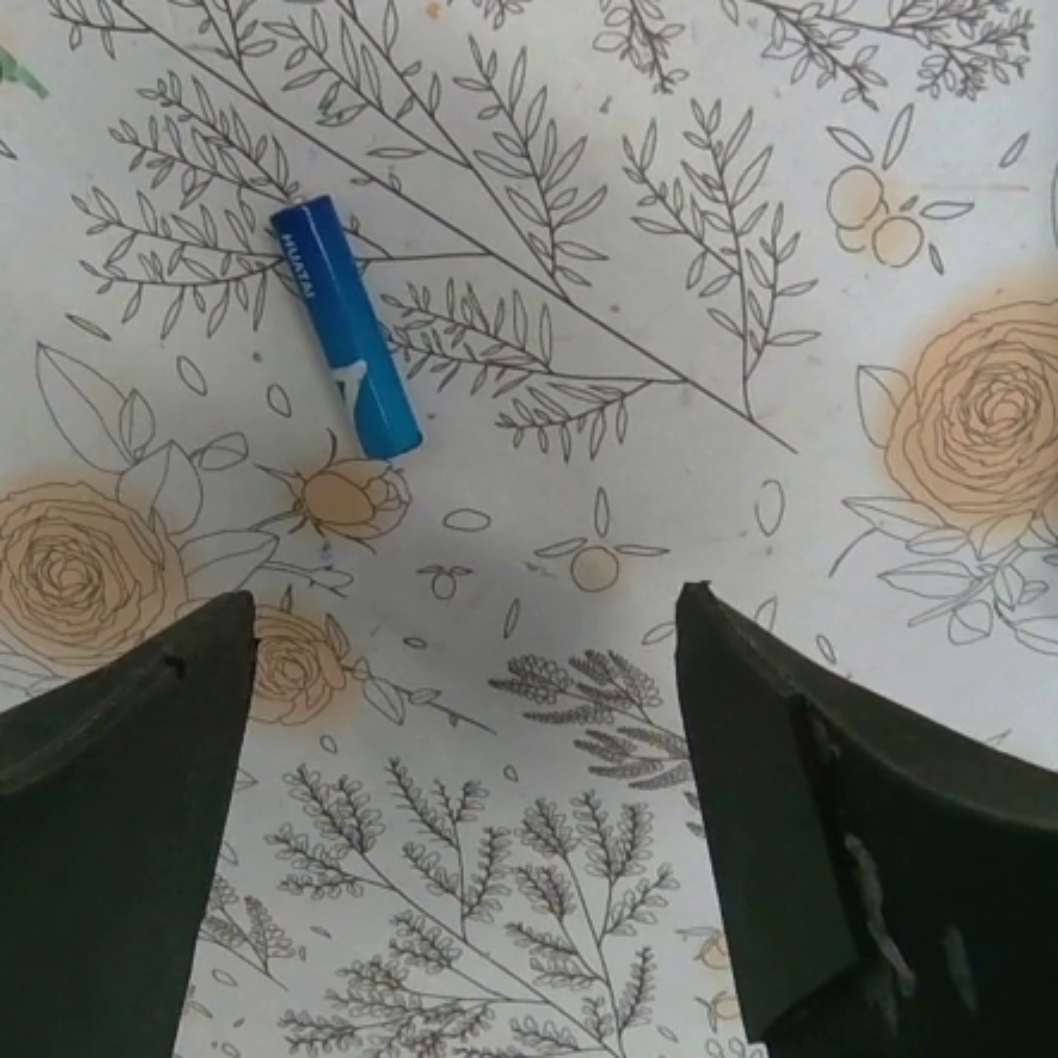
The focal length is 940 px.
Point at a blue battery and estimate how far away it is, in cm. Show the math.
Location: (311, 232)
Endpoints: (299, 205), (396, 455)
Apparent size = √((396 - 299)² + (455 - 205)²) = 268 px
Real size ≈ 4.2 cm
Depth = focal length · real size / apparent size = 940 · 4.2 / 268 = 14.7 cm
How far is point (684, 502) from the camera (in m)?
0.170
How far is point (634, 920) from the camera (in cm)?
20.6
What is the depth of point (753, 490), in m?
0.169
